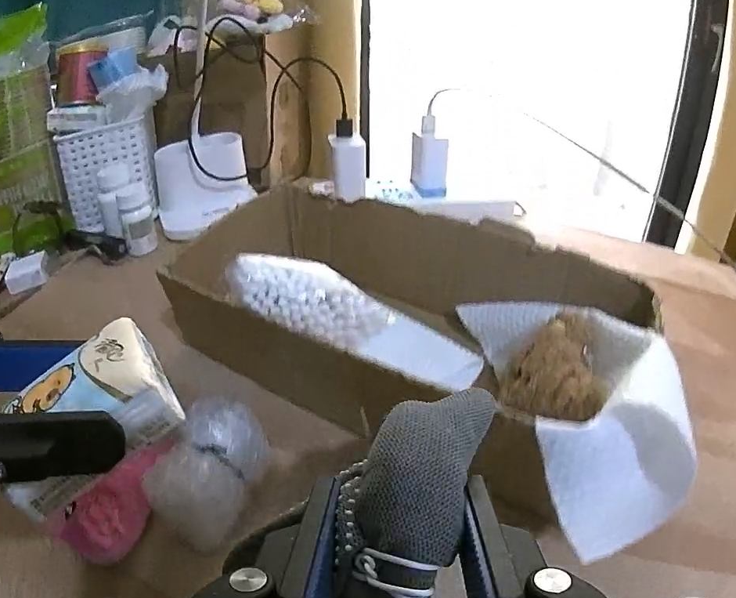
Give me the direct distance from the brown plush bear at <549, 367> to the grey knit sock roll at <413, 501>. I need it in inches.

5 inches

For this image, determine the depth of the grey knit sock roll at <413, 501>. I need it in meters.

0.09 meters

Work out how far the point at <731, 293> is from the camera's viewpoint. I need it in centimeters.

35 centimeters

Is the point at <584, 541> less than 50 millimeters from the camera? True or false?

false

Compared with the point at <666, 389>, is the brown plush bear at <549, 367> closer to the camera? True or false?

false

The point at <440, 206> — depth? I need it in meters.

0.43 meters

